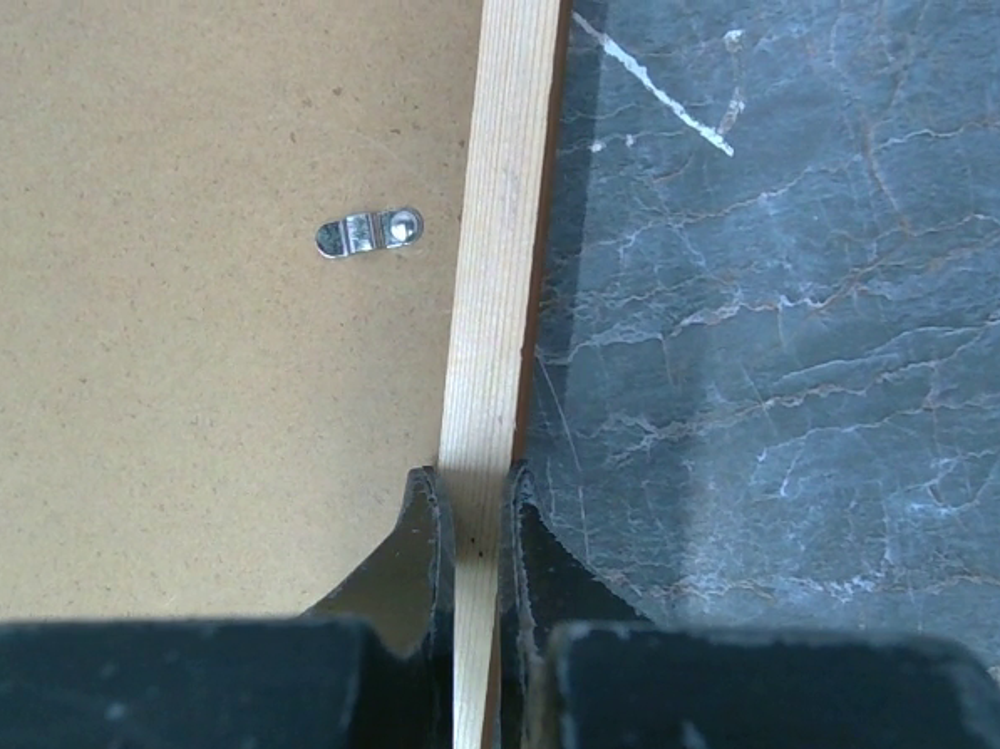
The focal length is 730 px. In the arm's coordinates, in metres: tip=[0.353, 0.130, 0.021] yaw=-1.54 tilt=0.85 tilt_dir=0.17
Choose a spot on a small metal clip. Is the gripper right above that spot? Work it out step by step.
Small metal clip: pixel (365, 230)
Going straight down, the gripper lands at: (488, 479)
Gap right in the picture ≈ -0.025 m
Gap up in the picture ≈ 0.054 m
Picture right, in the arm's axes = (cos(yaw), sin(yaw)) = (cos(-1.54), sin(-1.54)) = (0.031, -1.000)
Picture up, in the arm's axes = (-sin(yaw), cos(yaw)) = (1.000, 0.031)
Move = gap right × picture right + gap up × picture up = -0.025 × (0.031, -1.000) + 0.054 × (1.000, 0.031) = (0.053, 0.027) m
Target = tip + move = (0.353, 0.130) + (0.053, 0.027) = (0.406, 0.157) m
Distance to move = √(0.053² + 0.027²) = 0.059 m
Lined up (within 0.02 m)? 0.059 ≥ 0.02, so no
